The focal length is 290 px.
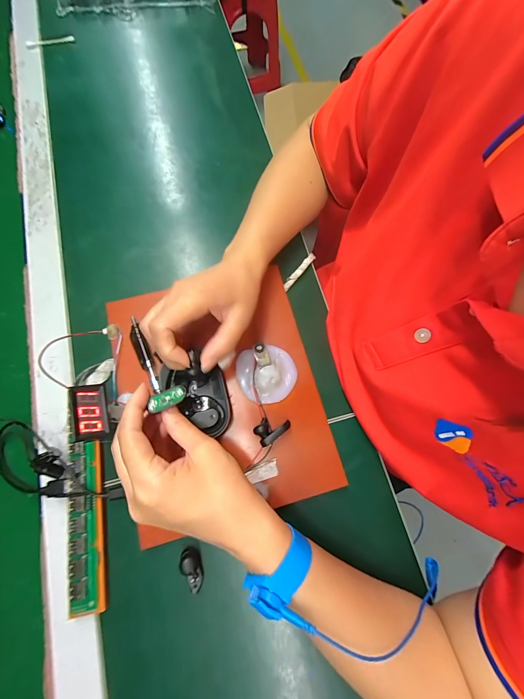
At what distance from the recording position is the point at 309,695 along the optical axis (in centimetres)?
25.4

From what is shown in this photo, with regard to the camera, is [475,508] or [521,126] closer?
[521,126]

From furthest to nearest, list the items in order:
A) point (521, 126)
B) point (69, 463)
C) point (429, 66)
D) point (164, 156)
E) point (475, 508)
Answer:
point (164, 156) > point (69, 463) > point (475, 508) > point (429, 66) > point (521, 126)

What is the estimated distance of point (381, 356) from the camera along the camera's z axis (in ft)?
0.864

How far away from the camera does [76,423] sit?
0.244 m

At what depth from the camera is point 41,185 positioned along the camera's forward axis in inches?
14.82

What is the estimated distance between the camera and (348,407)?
32.1 centimetres

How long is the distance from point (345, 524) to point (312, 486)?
0.050 metres

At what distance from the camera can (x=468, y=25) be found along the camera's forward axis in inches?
6.82

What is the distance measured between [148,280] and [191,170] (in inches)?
6.79

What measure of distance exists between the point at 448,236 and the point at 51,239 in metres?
0.420

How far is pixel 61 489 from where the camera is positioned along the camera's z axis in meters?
0.271

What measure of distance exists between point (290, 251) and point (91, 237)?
250 mm

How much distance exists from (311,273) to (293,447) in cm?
20.4

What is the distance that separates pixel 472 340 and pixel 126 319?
0.319 m

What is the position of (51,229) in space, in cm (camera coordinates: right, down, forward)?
(-26.0, -14.8, 36.0)

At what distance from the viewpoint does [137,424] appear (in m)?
0.209

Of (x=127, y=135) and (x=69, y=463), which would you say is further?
(x=127, y=135)

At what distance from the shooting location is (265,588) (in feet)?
0.649

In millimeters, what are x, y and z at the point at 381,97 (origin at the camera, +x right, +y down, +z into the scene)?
(93, -197, 229)

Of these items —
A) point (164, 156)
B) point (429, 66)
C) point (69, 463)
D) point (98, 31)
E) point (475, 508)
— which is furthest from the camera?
point (98, 31)

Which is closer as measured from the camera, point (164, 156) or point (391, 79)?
point (391, 79)

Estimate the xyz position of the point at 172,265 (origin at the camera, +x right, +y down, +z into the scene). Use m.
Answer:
(-0.110, -0.104, 0.359)
